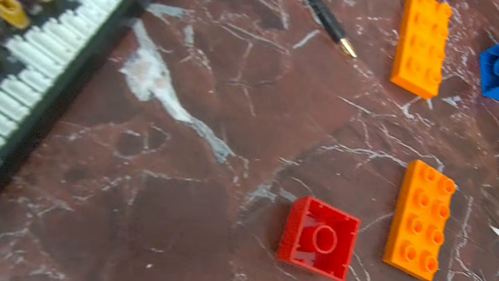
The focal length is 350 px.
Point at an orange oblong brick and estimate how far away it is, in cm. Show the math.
Position in the image: (427, 188)
Edge pixels: (408, 273), (434, 169)
Apparent size = sqrt((434 - 408)**2 + (273 - 169)**2) = 107 px
Real size ~ 6.2 cm
Distance = focal length * real size / apparent size = 350 * 6.2 / 107 = 20.3 cm
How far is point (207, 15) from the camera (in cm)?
19.2
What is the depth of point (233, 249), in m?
0.182
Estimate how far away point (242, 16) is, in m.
0.199
